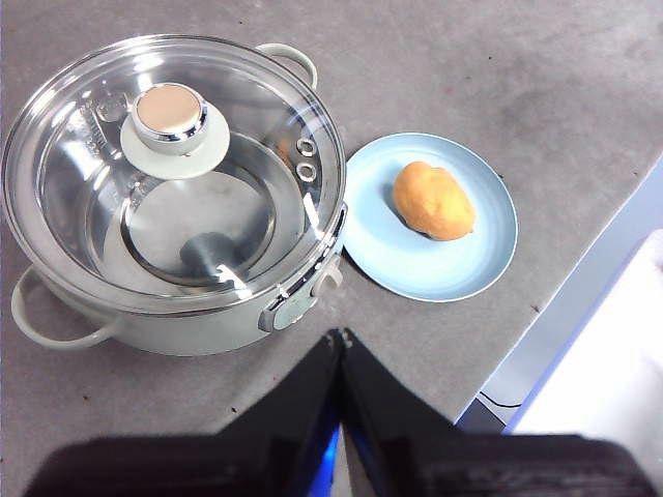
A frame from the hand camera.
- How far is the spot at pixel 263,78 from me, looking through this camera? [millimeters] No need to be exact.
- Roughly 402 mm
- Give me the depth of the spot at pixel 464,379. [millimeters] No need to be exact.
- Roughly 456 mm
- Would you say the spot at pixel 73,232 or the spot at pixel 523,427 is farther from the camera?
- The spot at pixel 523,427
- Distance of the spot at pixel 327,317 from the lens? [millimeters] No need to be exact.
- Roughly 462 mm
